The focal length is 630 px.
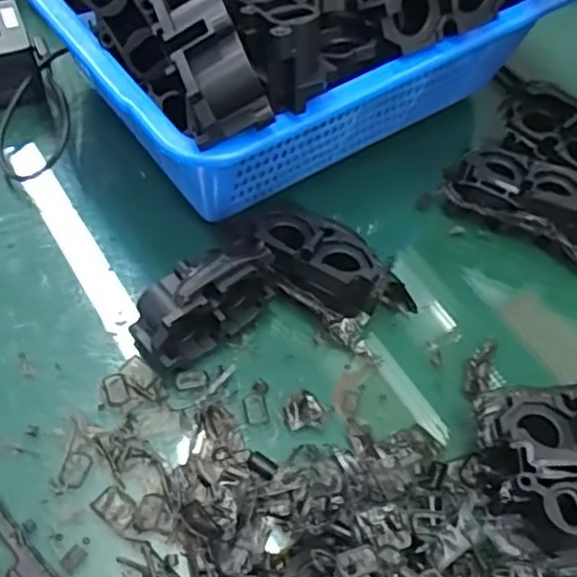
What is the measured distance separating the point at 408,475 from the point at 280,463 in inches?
3.38

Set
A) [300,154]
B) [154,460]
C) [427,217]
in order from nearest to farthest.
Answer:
[154,460] → [300,154] → [427,217]

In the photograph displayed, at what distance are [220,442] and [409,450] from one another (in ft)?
0.423

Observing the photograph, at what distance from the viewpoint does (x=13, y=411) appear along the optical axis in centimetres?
41.5

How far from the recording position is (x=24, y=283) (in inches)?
18.95

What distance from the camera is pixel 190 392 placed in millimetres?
436

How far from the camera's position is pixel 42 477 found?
388mm

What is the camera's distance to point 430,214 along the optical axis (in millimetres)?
572

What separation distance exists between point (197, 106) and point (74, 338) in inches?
7.46

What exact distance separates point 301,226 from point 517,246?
7.80 inches

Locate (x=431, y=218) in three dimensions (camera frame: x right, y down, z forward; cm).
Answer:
(12.1, -5.5, 57.5)

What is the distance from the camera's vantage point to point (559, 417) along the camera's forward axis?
1.366 feet

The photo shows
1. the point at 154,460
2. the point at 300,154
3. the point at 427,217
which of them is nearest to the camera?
the point at 154,460

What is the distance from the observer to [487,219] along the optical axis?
1.843ft

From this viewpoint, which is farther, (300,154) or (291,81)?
(300,154)

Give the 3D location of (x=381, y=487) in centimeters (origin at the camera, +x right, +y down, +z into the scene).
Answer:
(6.1, 13.3, 40.7)

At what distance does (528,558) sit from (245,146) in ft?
1.005

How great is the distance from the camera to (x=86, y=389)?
432 millimetres

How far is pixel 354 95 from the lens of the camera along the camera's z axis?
46.0 cm

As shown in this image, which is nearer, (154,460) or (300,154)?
(154,460)

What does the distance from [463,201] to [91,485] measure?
0.369m

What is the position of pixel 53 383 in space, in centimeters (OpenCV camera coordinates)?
(-16.8, 6.9, 43.2)
